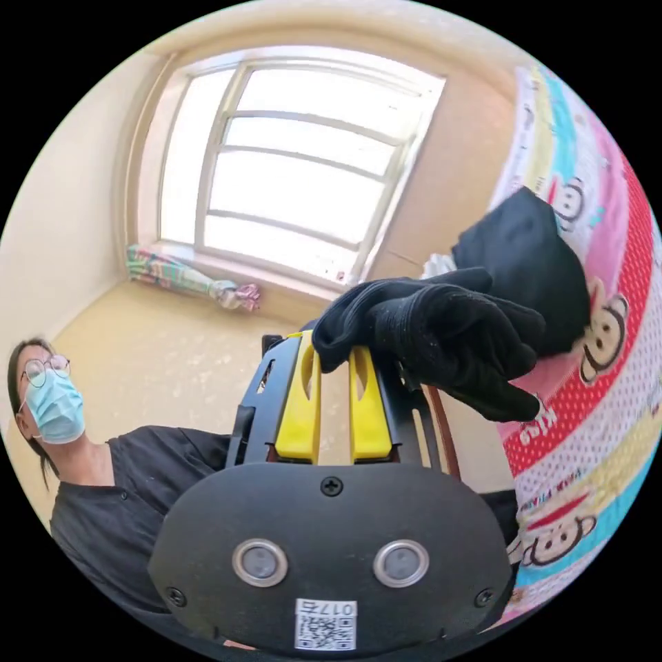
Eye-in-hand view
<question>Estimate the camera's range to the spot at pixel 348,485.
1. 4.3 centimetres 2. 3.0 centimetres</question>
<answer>1.</answer>
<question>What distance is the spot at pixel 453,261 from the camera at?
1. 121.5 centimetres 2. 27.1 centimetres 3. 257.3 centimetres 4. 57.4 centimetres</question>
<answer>4.</answer>
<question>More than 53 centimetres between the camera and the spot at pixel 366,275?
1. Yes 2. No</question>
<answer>1.</answer>
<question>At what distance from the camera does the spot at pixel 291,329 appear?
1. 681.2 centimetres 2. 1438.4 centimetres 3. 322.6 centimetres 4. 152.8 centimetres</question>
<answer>4.</answer>
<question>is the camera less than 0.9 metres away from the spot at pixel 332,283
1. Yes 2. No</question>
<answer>2.</answer>
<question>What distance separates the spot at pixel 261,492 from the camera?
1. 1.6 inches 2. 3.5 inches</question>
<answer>1.</answer>
